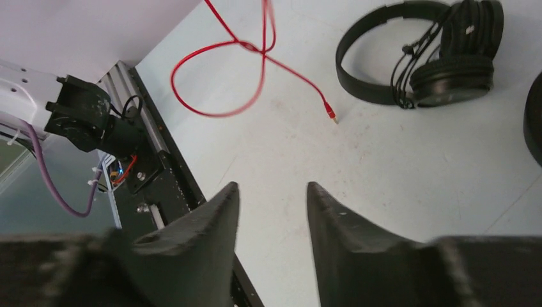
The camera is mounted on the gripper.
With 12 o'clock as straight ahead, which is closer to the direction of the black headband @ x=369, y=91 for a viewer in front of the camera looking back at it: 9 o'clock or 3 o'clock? 9 o'clock
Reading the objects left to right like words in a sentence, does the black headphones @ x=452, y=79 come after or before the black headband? after
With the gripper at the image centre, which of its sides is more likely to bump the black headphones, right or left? right
